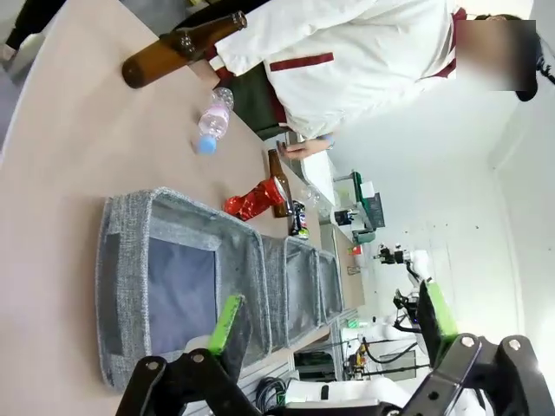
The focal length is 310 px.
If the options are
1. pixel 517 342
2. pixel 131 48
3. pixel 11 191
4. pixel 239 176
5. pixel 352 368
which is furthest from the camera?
pixel 352 368

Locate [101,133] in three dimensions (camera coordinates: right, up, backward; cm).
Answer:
(-22.4, 10.1, -34.5)

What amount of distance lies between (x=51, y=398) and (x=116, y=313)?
0.121 meters

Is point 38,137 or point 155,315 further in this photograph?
point 155,315

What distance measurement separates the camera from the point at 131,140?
15.70 inches

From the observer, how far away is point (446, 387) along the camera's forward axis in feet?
0.234

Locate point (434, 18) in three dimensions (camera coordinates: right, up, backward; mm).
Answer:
(384, 475, -597)

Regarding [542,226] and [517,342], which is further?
[542,226]

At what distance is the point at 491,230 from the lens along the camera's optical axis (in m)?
3.026

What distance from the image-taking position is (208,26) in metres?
0.346

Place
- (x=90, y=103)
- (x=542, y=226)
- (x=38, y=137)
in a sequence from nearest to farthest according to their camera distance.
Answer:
1. (x=38, y=137)
2. (x=90, y=103)
3. (x=542, y=226)

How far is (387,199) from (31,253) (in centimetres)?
374.8

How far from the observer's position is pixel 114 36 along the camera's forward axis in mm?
376

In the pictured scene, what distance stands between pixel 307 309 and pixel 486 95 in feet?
8.864

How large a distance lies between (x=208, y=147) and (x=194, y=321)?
0.961ft

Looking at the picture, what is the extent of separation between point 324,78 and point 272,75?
0.427 ft

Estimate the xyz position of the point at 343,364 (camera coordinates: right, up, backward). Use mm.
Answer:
(435, -1004, -1888)

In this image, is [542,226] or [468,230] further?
[468,230]

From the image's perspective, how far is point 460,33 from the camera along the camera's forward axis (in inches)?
23.94

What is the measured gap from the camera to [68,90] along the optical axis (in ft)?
0.978

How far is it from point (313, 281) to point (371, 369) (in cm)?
208.3

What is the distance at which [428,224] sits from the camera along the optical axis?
3.367m

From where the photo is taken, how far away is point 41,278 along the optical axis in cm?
24.0
